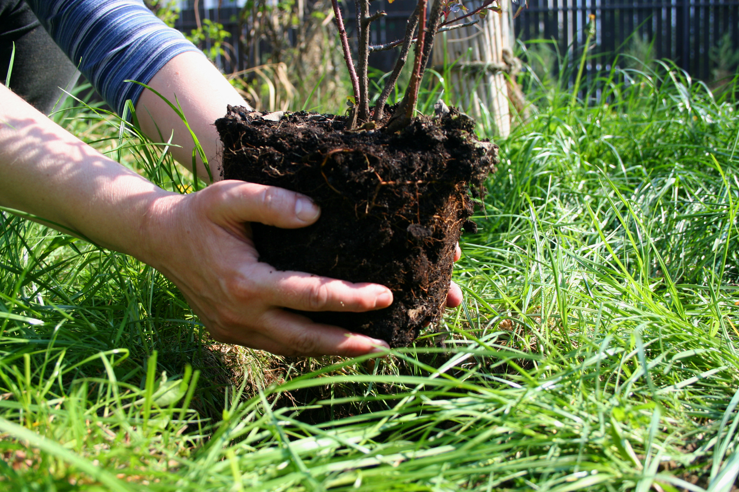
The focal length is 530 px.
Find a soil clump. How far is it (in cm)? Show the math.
Position in the image: (366, 203)
Edges: (215, 122), (453, 252)
Size in pixels = √((453 − 215)² + (252 − 122)²) = 271 px
Real size ≈ 17.5 cm
Distance from the camera = focal length × real size / size in pixels = 530 × 17.5 / 271 = 34.2 cm
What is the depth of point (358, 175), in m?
0.32
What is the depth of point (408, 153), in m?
0.34
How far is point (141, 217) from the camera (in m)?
0.35
